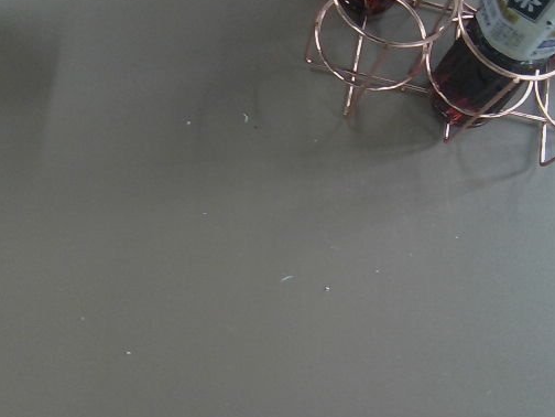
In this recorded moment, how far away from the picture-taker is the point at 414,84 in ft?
1.46

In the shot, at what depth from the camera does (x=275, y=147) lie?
0.42m

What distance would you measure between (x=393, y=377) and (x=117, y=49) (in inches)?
13.48

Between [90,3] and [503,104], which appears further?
[90,3]

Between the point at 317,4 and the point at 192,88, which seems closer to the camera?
the point at 192,88

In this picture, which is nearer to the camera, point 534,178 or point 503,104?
point 503,104

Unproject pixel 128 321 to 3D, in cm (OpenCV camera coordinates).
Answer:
(-10.9, 8.3, 37.7)

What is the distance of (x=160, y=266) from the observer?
0.39 meters

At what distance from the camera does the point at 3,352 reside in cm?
36.4

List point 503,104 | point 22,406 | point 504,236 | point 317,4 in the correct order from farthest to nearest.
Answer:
1. point 317,4
2. point 504,236
3. point 503,104
4. point 22,406

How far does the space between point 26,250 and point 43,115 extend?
0.351 feet

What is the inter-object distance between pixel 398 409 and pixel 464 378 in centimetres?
5.8

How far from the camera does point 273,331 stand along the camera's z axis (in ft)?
1.26

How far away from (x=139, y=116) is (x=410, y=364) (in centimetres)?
28.9

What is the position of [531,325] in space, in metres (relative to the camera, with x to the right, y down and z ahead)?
(0.205, 0.095, 0.404)

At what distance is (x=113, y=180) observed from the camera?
402 millimetres

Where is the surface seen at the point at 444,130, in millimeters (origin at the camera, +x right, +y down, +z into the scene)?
(144, -67, 439)

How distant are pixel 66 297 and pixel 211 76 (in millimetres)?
207

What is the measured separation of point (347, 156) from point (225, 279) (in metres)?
0.14

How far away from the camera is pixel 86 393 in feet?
1.19

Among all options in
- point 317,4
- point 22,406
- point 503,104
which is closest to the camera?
point 22,406

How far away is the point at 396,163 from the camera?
428 millimetres

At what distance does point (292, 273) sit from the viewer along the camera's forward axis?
0.40 m
